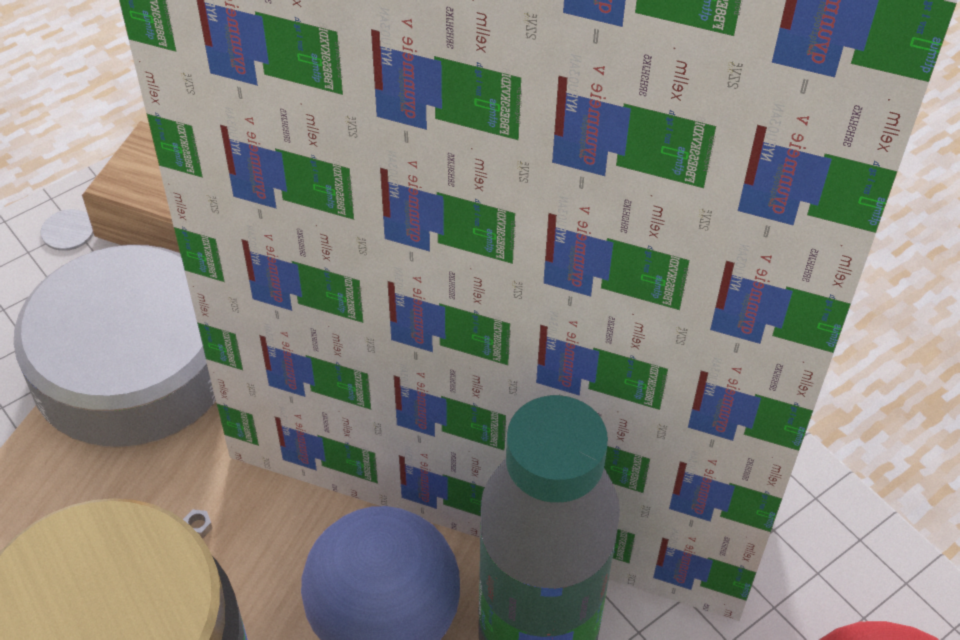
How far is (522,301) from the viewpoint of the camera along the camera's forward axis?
420 millimetres

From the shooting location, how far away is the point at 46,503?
0.55m

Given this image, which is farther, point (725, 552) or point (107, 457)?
point (107, 457)

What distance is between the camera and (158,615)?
364 millimetres

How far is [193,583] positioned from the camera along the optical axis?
0.37 meters

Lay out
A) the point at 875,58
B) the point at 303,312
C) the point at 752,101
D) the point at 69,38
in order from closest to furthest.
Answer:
the point at 875,58 → the point at 752,101 → the point at 303,312 → the point at 69,38

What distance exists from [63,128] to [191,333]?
1.09 metres

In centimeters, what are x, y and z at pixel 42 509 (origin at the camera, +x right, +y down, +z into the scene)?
(-17.2, 7.5, 54.8)

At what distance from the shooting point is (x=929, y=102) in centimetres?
160.8

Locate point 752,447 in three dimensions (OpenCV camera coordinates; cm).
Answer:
(8.5, 4.0, 43.5)

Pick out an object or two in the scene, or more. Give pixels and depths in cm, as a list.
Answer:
- ball (380, 578): 47.0 cm
- bottle (548, 526): 42.2 cm

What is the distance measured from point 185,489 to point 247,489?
2.5 cm

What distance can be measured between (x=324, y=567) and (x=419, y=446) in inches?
2.24

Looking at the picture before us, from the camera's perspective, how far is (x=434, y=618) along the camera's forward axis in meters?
0.48

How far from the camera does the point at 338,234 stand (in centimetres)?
42.6

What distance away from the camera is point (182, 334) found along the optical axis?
558 mm

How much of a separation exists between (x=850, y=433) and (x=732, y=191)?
1.02 m

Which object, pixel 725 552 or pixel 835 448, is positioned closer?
pixel 725 552
